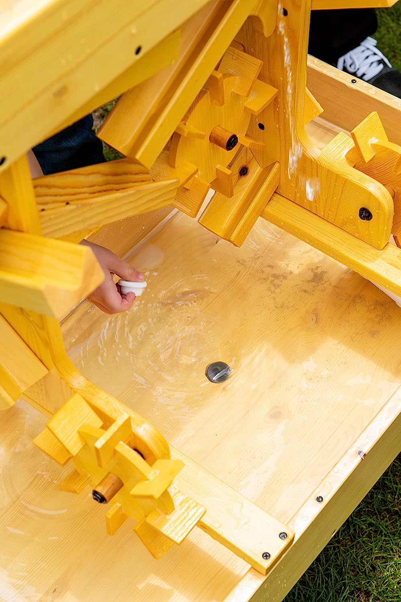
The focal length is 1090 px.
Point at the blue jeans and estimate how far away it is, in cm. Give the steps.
Location: (70, 148)
Edges: (38, 161), (97, 138)
Apparent size = √((97 - 38)² + (161 - 138)²) = 63 px
Real size ≈ 10.2 cm
Distance from the camera = focal length × real size / apparent size = 1090 × 10.2 / 63 = 176.5 cm
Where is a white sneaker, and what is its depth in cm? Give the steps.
Location: (364, 61)
Edges: (337, 64), (387, 59)
Apparent size = √((387 - 337)² + (64 - 59)²) = 50 px
Real size ≈ 10.6 cm
Distance from the camera = focal length × real size / apparent size = 1090 × 10.6 / 50 = 231.1 cm
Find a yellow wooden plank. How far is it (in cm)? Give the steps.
Location: (106, 208)
Edges: (41, 225), (177, 188)
Apparent size = √((177 - 41)² + (225 - 188)²) = 141 px
Real size ≈ 17.5 cm
Distance from the camera = focal length × real size / apparent size = 1090 × 17.5 / 141 = 135.3 cm
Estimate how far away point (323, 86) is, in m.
1.953
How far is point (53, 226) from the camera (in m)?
1.313
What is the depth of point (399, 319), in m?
1.747
